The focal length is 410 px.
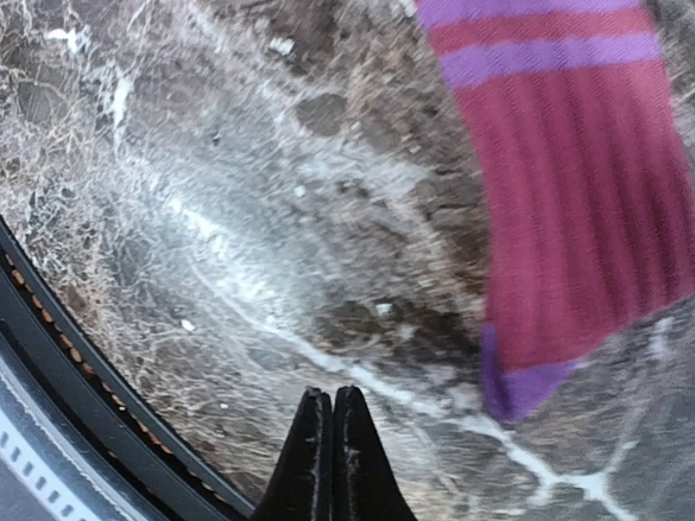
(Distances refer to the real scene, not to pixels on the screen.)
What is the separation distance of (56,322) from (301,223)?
11.9 cm

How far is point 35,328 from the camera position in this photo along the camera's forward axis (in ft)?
0.481

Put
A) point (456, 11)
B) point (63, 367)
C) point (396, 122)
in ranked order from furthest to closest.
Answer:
1. point (63, 367)
2. point (396, 122)
3. point (456, 11)

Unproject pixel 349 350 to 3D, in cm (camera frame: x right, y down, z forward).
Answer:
(0.1, 3.1, 13.7)

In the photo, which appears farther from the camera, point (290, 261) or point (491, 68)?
point (290, 261)

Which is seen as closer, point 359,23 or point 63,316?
point 359,23

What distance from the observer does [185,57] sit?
0.127 meters

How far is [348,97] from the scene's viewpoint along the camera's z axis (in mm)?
126

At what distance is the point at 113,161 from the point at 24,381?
4.77 inches

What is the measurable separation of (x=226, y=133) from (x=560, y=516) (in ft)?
0.691

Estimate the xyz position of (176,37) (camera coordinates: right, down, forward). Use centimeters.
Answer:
(-6.2, -8.3, 12.6)

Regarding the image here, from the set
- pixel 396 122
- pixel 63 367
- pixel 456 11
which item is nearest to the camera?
pixel 456 11

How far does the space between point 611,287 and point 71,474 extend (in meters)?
0.248

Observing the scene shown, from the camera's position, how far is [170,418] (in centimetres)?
14.6

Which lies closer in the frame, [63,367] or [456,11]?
[456,11]

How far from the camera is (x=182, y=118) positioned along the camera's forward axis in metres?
0.130

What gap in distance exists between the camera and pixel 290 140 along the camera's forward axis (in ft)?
0.423

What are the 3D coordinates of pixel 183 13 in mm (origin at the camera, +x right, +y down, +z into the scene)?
(-60, -93, 124)

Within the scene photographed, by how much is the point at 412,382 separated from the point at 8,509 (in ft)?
0.892

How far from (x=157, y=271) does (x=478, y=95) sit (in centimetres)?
12.4

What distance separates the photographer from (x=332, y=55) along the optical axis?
0.407 feet

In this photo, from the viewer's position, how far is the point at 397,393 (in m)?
0.138

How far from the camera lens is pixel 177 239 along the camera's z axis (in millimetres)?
136
